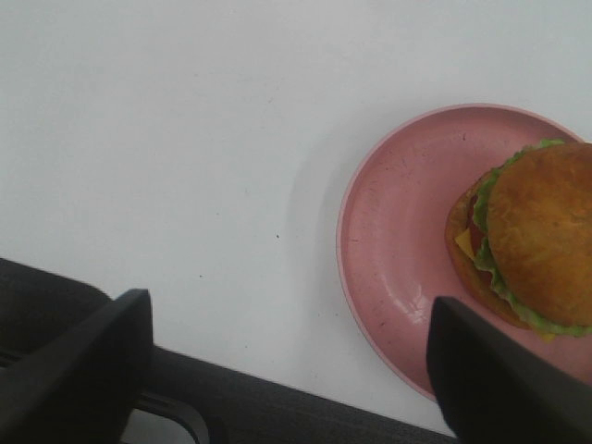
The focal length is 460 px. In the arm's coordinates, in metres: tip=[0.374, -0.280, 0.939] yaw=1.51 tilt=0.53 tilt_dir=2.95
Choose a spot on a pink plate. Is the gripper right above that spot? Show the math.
Pink plate: at (398, 230)
Where the gripper would land: (265, 296)
Offset right in the image: about 0.090 m
Offset up in the image: about 0.046 m
Image right, in the arm's axes = (cos(yaw), sin(yaw)) = (cos(1.51), sin(1.51)) = (0.061, 0.998)
Image up, in the arm's axes = (-sin(yaw), cos(yaw)) = (-0.998, 0.061)
Move = offset right * image right + offset up * image up = 0.090 * (0.061, 0.998) + 0.046 * (-0.998, 0.061) = (-0.040, 0.093) m
Goal = tip + move = (0.374, -0.280) + (-0.040, 0.093) = (0.334, -0.187) m
Length of the move = sqrt((-0.040)^2 + 0.093^2) = 0.101 m
Lined up (within 0.02 m)? 0.101 >= 0.02, so no
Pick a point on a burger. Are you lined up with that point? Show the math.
Burger: at (541, 230)
Where the gripper would land: (265, 296)
Offset right in the image: about 0.136 m
Offset up in the image: about 0.037 m
Image right, in the arm's axes = (cos(yaw), sin(yaw)) = (cos(1.51), sin(1.51)) = (0.061, 0.998)
Image up, in the arm's axes = (-sin(yaw), cos(yaw)) = (-0.998, 0.061)
Move = offset right * image right + offset up * image up = 0.136 * (0.061, 0.998) + 0.037 * (-0.998, 0.061) = (-0.029, 0.138) m
Goal = tip + move = (0.374, -0.280) + (-0.029, 0.138) = (0.345, -0.142) m
Length of the move = sqrt((-0.029)^2 + 0.138^2) = 0.141 m
Lined up (within 0.02 m)? 0.141 >= 0.02, so no
